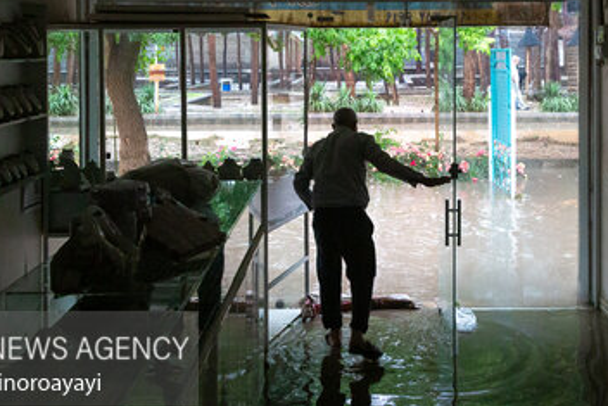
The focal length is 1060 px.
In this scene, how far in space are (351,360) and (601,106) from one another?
272 cm

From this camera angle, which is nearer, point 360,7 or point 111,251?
point 111,251

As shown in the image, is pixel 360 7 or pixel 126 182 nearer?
pixel 126 182

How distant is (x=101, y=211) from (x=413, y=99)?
1103 centimetres

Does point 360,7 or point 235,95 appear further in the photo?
point 360,7

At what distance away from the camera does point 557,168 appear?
1217 centimetres

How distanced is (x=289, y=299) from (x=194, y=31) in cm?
240

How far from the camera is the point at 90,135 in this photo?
7.20 meters

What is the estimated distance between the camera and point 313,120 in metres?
12.8

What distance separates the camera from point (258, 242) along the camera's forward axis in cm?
503

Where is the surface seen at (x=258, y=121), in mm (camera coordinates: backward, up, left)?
(-6361, 486, 273)

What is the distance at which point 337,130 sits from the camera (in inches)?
261

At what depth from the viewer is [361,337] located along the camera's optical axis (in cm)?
676

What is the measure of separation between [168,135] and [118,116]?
21.4 inches

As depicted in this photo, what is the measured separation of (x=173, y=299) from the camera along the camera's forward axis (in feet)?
9.64

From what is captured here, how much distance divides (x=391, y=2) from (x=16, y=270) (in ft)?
11.0

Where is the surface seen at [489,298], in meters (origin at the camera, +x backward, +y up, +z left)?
(-8.18, -0.73, -1.43)

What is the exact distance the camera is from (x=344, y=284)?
9204mm

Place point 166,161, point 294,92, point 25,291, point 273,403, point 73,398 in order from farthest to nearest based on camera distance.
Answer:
point 294,92, point 273,403, point 166,161, point 25,291, point 73,398

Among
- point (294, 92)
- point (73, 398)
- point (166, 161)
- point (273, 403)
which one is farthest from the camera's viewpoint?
point (294, 92)

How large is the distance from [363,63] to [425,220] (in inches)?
74.5

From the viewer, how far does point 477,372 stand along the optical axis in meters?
6.43

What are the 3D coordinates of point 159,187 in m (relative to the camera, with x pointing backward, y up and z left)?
(-4.31, 0.06, 0.58)
